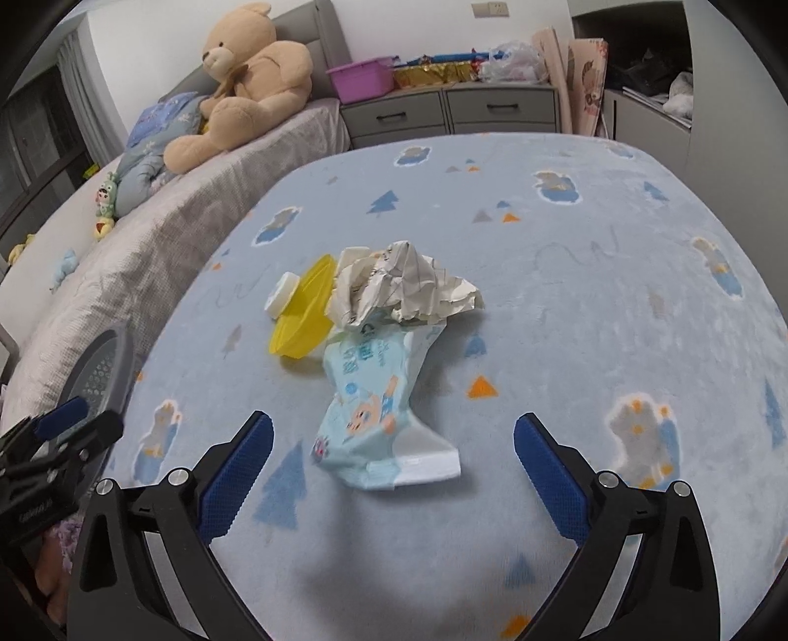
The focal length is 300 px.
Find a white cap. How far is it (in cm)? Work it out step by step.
Pixel: (279, 298)
Opposite edges: (268, 314), (294, 273)
Apparent size = √((294 − 268)² + (314 − 273)²) = 49 px
Physical size ≈ 3.8 cm
Distance = focal length × physical size / apparent size = 300 × 3.8 / 49 = 23.3 cm
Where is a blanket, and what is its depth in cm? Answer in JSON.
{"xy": [591, 345], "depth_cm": 15.8}
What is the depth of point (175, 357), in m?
0.246
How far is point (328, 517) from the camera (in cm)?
13.3
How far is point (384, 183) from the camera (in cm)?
35.8
